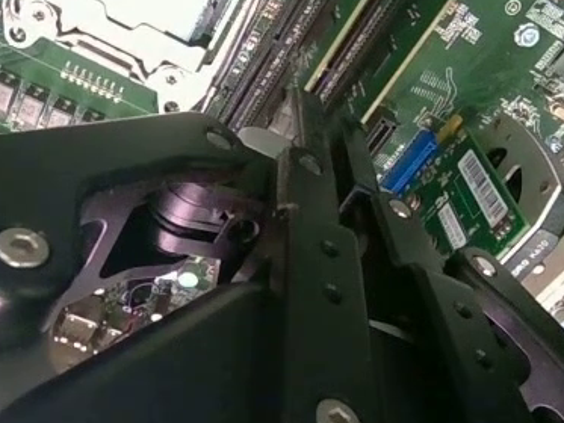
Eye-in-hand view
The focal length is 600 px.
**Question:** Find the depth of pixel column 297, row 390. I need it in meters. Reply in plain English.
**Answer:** From the look of it, pixel column 297, row 390 is 0.069 m from the camera.

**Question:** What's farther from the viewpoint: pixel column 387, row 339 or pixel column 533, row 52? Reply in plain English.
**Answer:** As for pixel column 387, row 339 and pixel column 533, row 52, the farther away is pixel column 533, row 52.

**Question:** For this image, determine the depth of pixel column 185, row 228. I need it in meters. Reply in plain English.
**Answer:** The photo places pixel column 185, row 228 at a depth of 0.114 m.

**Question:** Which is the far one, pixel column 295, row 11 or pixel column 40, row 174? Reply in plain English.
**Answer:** As for pixel column 295, row 11 and pixel column 40, row 174, the farther away is pixel column 295, row 11.

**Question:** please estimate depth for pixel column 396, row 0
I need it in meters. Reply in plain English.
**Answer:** The distance between the lens and pixel column 396, row 0 is 0.185 m.

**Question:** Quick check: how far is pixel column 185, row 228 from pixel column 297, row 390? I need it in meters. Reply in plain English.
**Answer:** A straight line from pixel column 185, row 228 to pixel column 297, row 390 would be 0.052 m long.

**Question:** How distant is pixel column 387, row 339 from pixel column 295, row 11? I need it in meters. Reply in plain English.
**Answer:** The estimated distance from pixel column 387, row 339 to pixel column 295, row 11 is 0.126 m.

